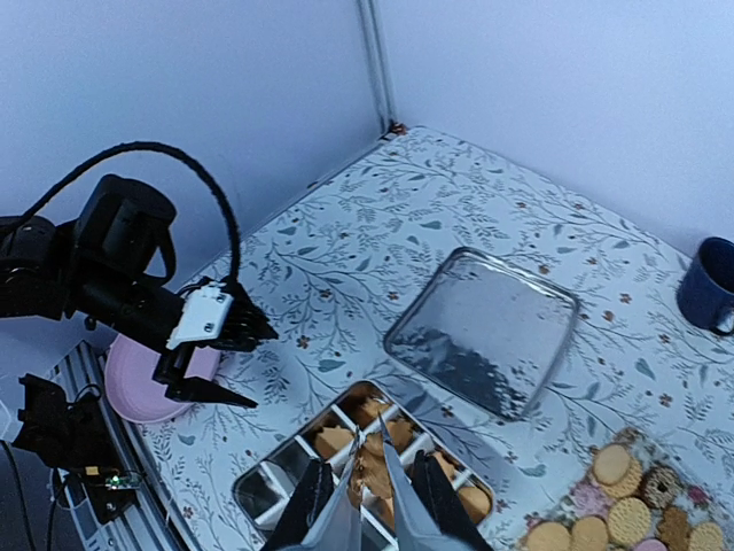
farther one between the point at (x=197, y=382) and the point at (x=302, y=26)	the point at (x=302, y=26)
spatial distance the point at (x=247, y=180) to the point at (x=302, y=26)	28 cm
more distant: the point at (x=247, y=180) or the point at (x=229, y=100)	the point at (x=247, y=180)
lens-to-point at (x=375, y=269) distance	53 cm
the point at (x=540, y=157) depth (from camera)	58 cm
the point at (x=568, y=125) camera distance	50 cm
